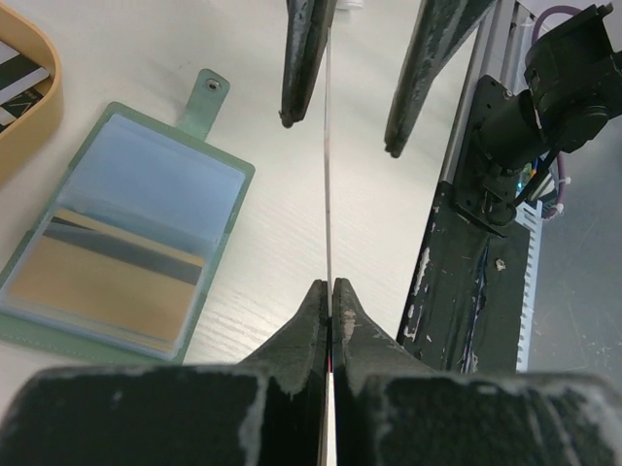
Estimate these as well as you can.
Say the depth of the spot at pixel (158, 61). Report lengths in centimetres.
approx. 31.3 centimetres

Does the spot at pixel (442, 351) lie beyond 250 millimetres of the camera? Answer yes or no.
yes

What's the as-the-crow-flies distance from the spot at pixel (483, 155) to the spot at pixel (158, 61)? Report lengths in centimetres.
approx. 30.4 centimetres

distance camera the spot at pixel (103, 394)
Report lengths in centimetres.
approx. 3.3 centimetres

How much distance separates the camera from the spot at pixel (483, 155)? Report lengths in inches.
approx. 16.2 inches

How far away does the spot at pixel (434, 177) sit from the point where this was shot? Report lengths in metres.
approx. 0.391 metres

